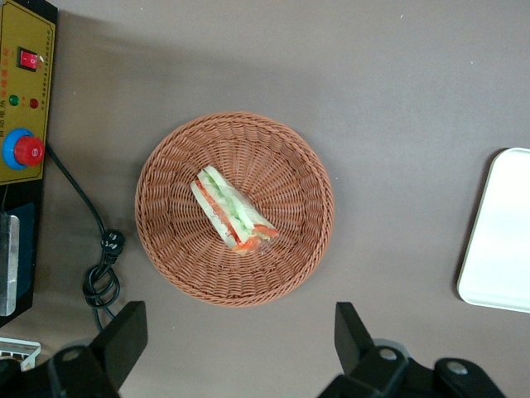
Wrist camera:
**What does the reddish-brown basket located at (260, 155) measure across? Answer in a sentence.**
The width across the reddish-brown basket located at (260, 155) works out to 290 millimetres.

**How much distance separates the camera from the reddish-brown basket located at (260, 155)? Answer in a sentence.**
Seen from the camera, the reddish-brown basket located at (260, 155) lies at a depth of 495 millimetres.

